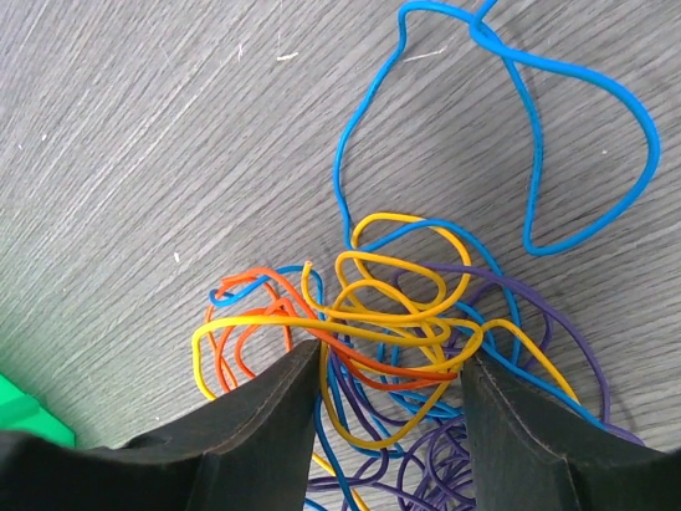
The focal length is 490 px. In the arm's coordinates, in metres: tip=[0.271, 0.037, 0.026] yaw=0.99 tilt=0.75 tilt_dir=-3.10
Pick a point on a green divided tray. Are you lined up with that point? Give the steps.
Green divided tray: pixel (22, 413)
Spot straight below the gripper: (390, 356)
Gap right in the picture: about -0.239 m
Gap up in the picture: about -0.084 m
Picture right, in the arm's axes = (cos(yaw), sin(yaw)) = (cos(0.99), sin(0.99)) = (0.549, 0.836)
Picture up, in the arm's axes = (-sin(yaw), cos(yaw)) = (-0.836, 0.549)
Move = gap right * picture right + gap up * picture up = -0.239 * (0.549, 0.836) + (-0.084) * (-0.836, 0.549) = (-0.061, -0.246) m
New position = tip + move = (0.271, 0.037) + (-0.061, -0.246) = (0.210, -0.209) m
Distance to move = sqrt((-0.061)^2 + (-0.246)^2) = 0.253 m
Lined up (within 0.02 m)? 0.253 >= 0.02, so no
